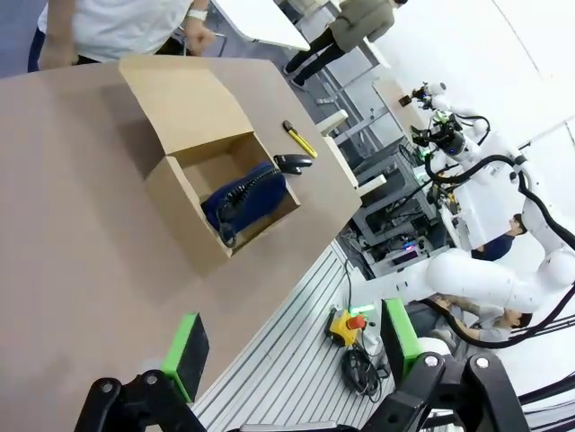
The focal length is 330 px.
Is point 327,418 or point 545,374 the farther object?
point 545,374

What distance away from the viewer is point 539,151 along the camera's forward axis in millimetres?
3040

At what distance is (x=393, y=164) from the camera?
2.518 metres

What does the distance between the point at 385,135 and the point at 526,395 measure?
3.831 metres

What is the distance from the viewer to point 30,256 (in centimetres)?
32.2

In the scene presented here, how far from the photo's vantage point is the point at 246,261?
0.605m

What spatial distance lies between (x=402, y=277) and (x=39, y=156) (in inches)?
36.41

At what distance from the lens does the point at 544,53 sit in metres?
2.607

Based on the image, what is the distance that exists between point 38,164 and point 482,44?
166.61 inches

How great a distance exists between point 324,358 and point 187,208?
60.4 cm

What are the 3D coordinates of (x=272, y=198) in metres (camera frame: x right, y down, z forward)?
(-0.029, -0.042, 0.613)

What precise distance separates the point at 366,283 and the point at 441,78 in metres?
3.453

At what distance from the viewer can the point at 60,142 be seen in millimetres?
407

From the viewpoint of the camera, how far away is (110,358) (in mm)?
351

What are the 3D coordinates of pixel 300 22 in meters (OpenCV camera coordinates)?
(0.158, -2.474, 3.550)

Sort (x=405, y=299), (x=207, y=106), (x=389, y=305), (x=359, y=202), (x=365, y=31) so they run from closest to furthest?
(x=389, y=305) → (x=207, y=106) → (x=405, y=299) → (x=359, y=202) → (x=365, y=31)

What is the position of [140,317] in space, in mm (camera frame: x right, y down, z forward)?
(-206, 135, 411)

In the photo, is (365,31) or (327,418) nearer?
(327,418)

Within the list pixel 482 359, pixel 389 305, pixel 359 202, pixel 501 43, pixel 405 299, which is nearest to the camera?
pixel 482 359

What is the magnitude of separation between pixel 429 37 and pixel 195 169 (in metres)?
3.863

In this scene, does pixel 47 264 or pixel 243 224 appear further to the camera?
pixel 243 224

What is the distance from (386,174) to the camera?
2.591m

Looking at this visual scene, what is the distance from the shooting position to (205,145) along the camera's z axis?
0.542 meters
